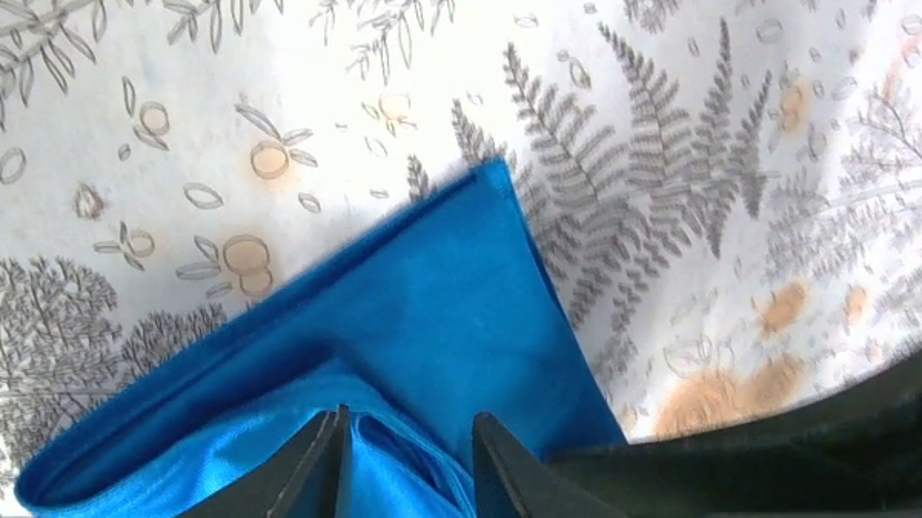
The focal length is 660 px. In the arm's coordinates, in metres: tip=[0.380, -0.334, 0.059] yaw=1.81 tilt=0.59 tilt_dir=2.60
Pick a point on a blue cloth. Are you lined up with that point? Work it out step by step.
Blue cloth: at (415, 334)
Spot straight below the gripper: (348, 345)
Gap right in the image ≈ 0.019 m
Gap up in the image ≈ 0.001 m
Image right, in the arm's axes = (cos(yaw), sin(yaw)) = (cos(1.81), sin(1.81)) = (-0.237, 0.972)
Image up, in the arm's axes = (-sin(yaw), cos(yaw)) = (-0.972, -0.237)
Move = gap right · image right + gap up · image up = 0.019 · (-0.237, 0.972) + 0.001 · (-0.972, -0.237) = (-0.005, 0.018) m
New position = tip + move = (0.380, -0.334) + (-0.005, 0.018) = (0.375, -0.316) m
Distance to move = √((-0.005)² + 0.018²) = 0.019 m
Lined up (within 0.02 m)? 0.019 < 0.02, so yes
